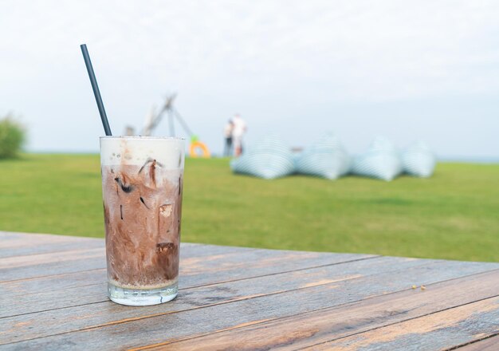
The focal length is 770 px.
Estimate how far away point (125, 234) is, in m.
0.65
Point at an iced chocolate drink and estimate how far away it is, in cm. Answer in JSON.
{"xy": [142, 216], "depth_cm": 64.8}
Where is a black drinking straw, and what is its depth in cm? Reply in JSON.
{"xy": [96, 89], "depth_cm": 71.1}
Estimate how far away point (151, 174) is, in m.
0.65
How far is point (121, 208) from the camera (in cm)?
65.1
